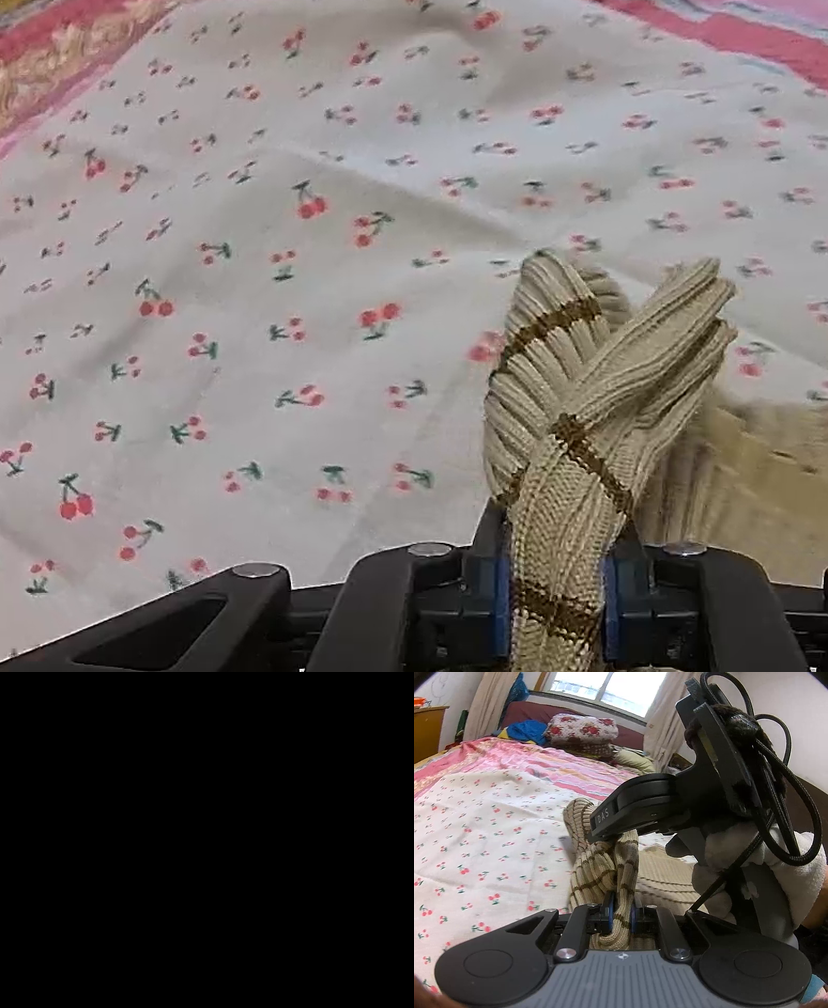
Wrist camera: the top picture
please estimate depth for the spot at pixel [338, 385]
Use a full sentence.
Answer:
From the look of it, the spot at pixel [338, 385] is 10.8 inches from the camera.
please estimate depth for the cherry-print sheet at [239, 279]
Use a full sentence.
Answer:
From the look of it, the cherry-print sheet at [239, 279] is 12.1 inches from the camera.
please estimate depth for the spot at pixel [20, 274]
Use a full sentence.
Answer:
From the look of it, the spot at pixel [20, 274] is 13.7 inches from the camera.
please estimate depth for the beige ribbed sweater at [581, 440]
Use a full sentence.
Answer:
From the look of it, the beige ribbed sweater at [581, 440] is 5.2 inches from the camera.
please estimate depth for the spot at pixel [274, 621]
Use a full sentence.
Answer:
From the look of it, the spot at pixel [274, 621] is 3.4 inches from the camera.
